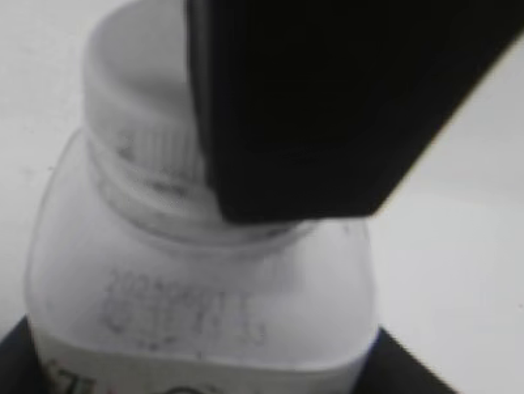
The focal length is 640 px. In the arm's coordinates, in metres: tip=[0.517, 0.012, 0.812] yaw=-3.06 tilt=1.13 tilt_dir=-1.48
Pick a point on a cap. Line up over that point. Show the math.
Cap: at (135, 70)
Where the gripper would land: (195, 356)
Gap right in the picture ~ -0.008 m
Gap up in the picture ~ 0.011 m
Picture right, in the arm's axes = (cos(yaw), sin(yaw)) = (cos(-3.06), sin(-3.06)) = (-0.997, -0.082)
Picture up, in the arm's axes = (-sin(yaw), cos(yaw)) = (0.082, -0.997)
Move = gap right * picture right + gap up * picture up = -0.008 * (-0.997, -0.082) + 0.011 * (0.082, -0.997) = (0.009, -0.010) m
Goal = tip + move = (0.517, 0.012) + (0.009, -0.010) = (0.526, 0.002) m
Distance to move = sqrt(0.009**2 + (-0.010)**2) = 0.013 m
Lined up to begin with (within 0.02 m)? 0.013 < 0.02, so yes
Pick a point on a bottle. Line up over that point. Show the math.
Bottle: at (200, 317)
Where the gripper would land: (195, 356)
Gap right in the picture ~ 0.000 m
Gap up in the picture ~ -0.012 m, ignoring height (the point only appears above the landing spot because of the viewpoint)
Picture right, in the arm's axes = (cos(yaw), sin(yaw)) = (cos(-3.06), sin(-3.06)) = (-0.997, -0.082)
Picture up, in the arm's axes = (-sin(yaw), cos(yaw)) = (0.082, -0.997)
Move = gap right * picture right + gap up * picture up = 0.000 * (-0.997, -0.082) + (-0.012) * (0.082, -0.997) = (-0.001, 0.012) m
Goal = tip + move = (0.517, 0.012) + (-0.001, 0.012) = (0.516, 0.024) m
Distance to move = sqrt((-0.001)**2 + 0.012**2) = 0.012 m
Lined up to begin with (within 0.02 m)? 0.012 < 0.02, so yes
